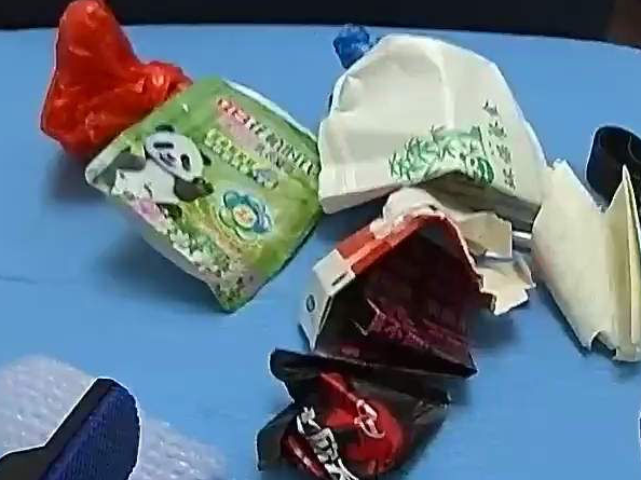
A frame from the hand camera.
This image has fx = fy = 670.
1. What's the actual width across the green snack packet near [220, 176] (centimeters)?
9.8
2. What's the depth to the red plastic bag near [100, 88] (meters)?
0.319
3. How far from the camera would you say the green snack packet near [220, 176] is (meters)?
0.308
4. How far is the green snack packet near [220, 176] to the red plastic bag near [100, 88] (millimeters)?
85
